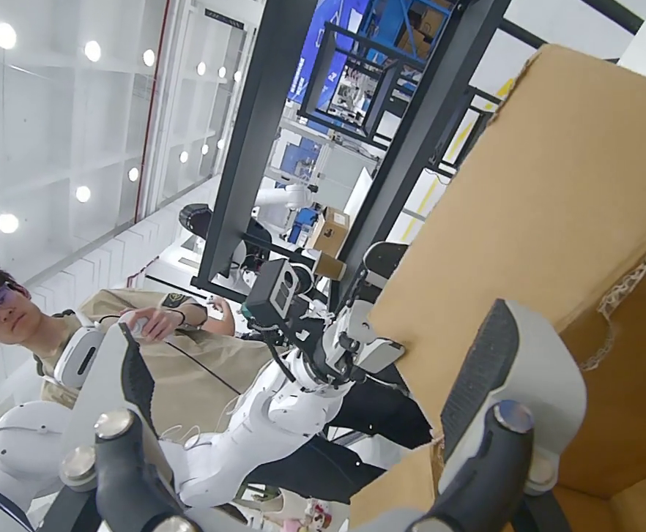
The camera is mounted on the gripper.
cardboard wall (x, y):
595,208
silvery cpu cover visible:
0
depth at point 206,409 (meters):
0.8
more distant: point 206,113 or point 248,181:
point 206,113
